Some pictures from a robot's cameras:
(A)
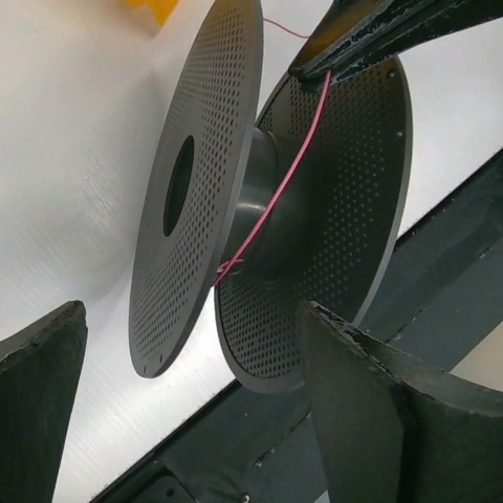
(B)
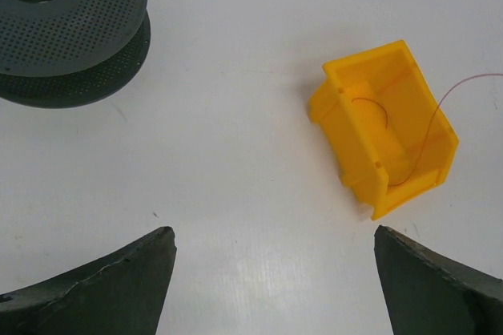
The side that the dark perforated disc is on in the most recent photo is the left.
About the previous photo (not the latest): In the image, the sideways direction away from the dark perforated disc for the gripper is left.
